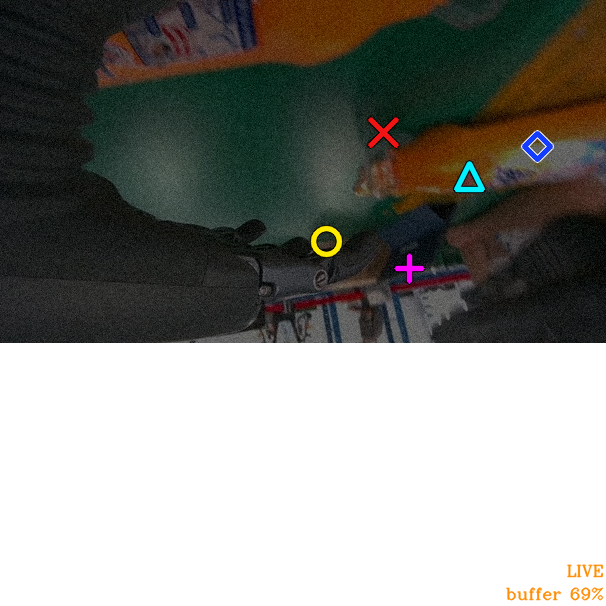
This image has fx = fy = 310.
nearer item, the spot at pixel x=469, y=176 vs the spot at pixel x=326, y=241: The spot at pixel x=469, y=176
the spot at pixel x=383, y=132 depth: 371 mm
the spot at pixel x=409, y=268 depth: 668 mm
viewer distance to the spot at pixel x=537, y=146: 317 mm
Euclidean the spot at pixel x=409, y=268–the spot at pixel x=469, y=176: 394 mm
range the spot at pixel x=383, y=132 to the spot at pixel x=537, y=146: 157 mm
